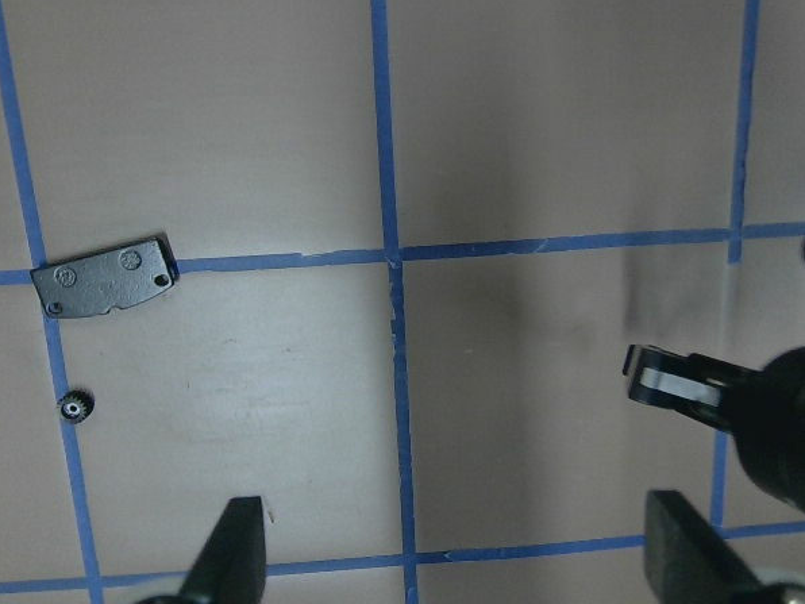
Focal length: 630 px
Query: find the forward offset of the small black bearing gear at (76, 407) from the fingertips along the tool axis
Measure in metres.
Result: approx. 0.274 metres
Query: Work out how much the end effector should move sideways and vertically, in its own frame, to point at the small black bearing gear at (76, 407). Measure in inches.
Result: left 9.6 inches / down 2.5 inches
